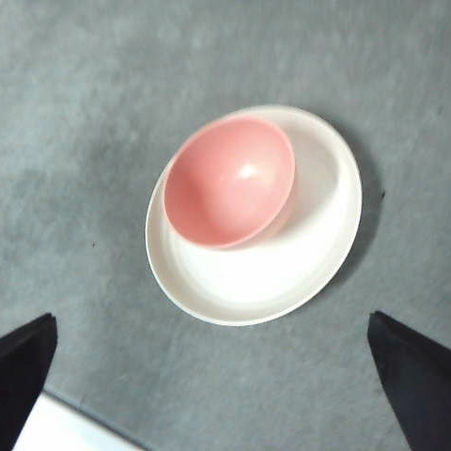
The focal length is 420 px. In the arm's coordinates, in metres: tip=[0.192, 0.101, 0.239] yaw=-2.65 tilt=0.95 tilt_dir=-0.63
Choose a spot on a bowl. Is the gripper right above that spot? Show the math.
Bowl: at (228, 179)
Going straight down, the gripper lands at: (375, 388)
Error right in the image: about -0.103 m
Error up in the image: about 0.189 m
Image right, in the arm's axes = (cos(yaw), sin(yaw)) = (cos(-2.65), sin(-2.65)) = (-0.882, -0.472)
Image up, in the arm's axes = (-sin(yaw), cos(yaw)) = (0.472, -0.882)
Move = error right * image right + error up * image up = -0.103 * (-0.882, -0.472) + 0.189 * (0.472, -0.882) = (0.180, -0.118) m
New position = tip + move = (0.192, 0.101) + (0.180, -0.118) = (0.372, -0.017) m
Distance to move = sqrt(0.180^2 + (-0.118)^2) = 0.215 m
Lined up (within 0.02 m)? 0.215 >= 0.02, so no
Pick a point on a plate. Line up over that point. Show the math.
Plate: at (281, 272)
Going straight down, the gripper lands at: (375, 388)
Error right in the image: about -0.058 m
Error up in the image: about 0.089 m
Image right, in the arm's axes = (cos(yaw), sin(yaw)) = (cos(-2.65), sin(-2.65)) = (-0.882, -0.472)
Image up, in the arm's axes = (-sin(yaw), cos(yaw)) = (0.472, -0.882)
Move = error right * image right + error up * image up = -0.058 * (-0.882, -0.472) + 0.089 * (0.472, -0.882) = (0.093, -0.051) m
New position = tip + move = (0.192, 0.101) + (0.093, -0.051) = (0.285, 0.050) m
Distance to move = sqrt(0.093^2 + (-0.051)^2) = 0.106 m
Already lined up (within 0.02 m)? 0.106 >= 0.02, so no
